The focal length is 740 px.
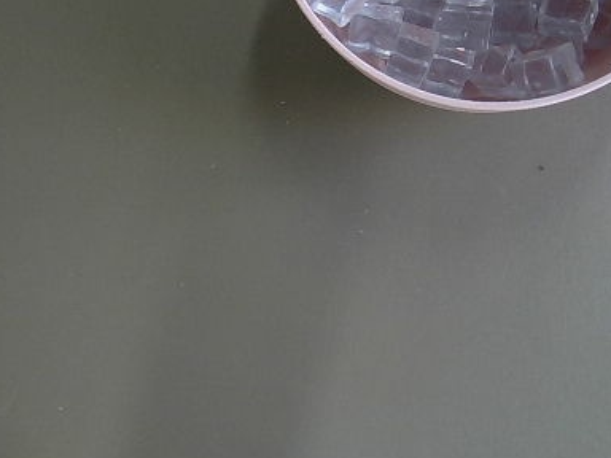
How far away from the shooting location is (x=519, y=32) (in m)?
0.34

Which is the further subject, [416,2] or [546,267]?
[546,267]

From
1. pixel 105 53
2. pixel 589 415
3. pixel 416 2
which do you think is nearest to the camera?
pixel 416 2

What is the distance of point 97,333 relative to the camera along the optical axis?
0.41m

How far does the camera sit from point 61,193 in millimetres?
416

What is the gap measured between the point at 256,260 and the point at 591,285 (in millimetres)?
179

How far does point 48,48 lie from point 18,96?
33mm

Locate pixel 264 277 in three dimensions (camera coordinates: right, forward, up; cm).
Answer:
(-2.2, 40.4, -2.6)

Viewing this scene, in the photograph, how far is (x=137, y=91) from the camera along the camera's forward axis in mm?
417

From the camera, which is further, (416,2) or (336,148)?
(336,148)

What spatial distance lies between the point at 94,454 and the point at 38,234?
0.12 metres

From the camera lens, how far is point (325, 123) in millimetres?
407

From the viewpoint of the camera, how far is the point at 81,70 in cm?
42.0

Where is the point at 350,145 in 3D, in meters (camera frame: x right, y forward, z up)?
(0.025, 0.405, 0.046)

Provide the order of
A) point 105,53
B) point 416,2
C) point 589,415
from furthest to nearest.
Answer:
point 105,53, point 589,415, point 416,2

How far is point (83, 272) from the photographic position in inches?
16.23

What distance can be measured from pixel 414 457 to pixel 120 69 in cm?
26.8

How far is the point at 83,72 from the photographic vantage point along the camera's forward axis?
1.378ft

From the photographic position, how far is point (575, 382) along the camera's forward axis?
0.39 m

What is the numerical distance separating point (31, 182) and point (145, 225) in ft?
0.23

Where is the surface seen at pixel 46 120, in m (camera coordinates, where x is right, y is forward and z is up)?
(-0.148, 0.420, 0.062)

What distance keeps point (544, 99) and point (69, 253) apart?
0.27m
